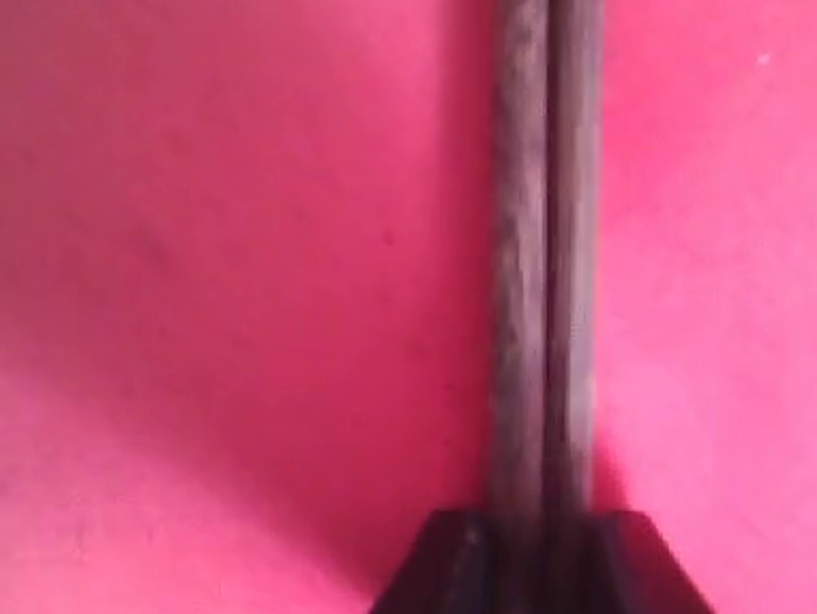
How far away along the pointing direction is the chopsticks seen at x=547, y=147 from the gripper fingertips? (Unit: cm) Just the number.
1.1

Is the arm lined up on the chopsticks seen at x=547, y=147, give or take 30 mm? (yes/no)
No.

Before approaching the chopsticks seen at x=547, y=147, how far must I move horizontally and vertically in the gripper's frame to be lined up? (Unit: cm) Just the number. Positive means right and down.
[0.2, -4.7]

